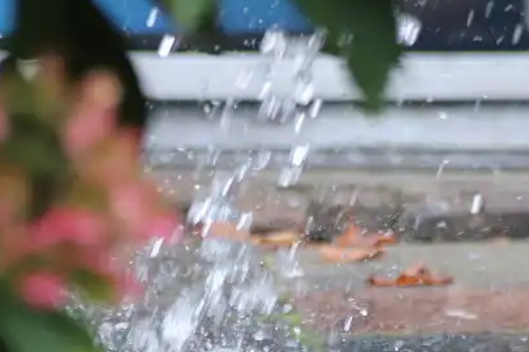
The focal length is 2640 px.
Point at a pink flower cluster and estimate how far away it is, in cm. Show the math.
Pixel: (51, 194)
Opposite edges: (12, 72), (100, 296)
Span in the image = sqrt((100 - 12)^2 + (296 - 72)^2) = 241 px
True span ≈ 12.1 cm
Distance from the camera = focal length * true span / span in the image = 2640 * 12.1 / 241 = 132.5 cm
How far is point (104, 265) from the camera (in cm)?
132.9
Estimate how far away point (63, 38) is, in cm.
144.2
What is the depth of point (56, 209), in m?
1.319
